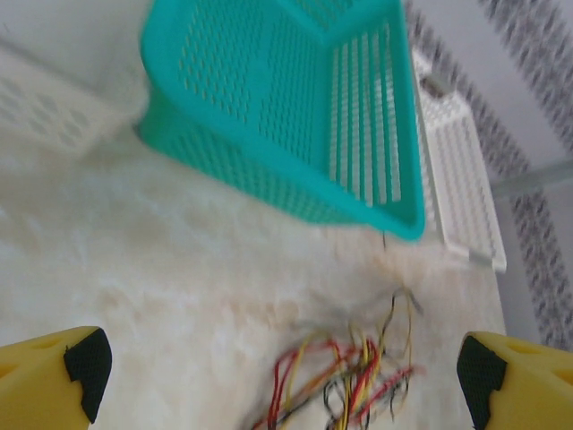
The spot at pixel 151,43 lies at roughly one hundred sixty-five millimetres from the camera.
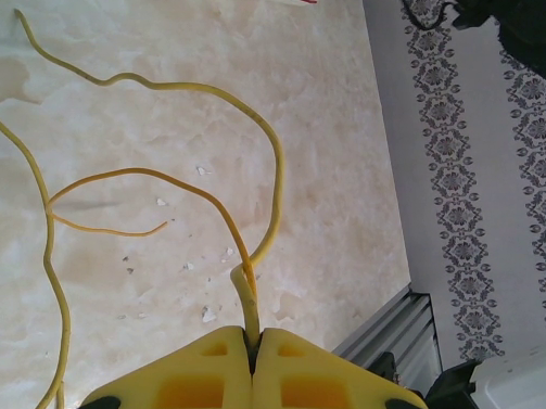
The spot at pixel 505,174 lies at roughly six hundred eighty-four millimetres from the camera.
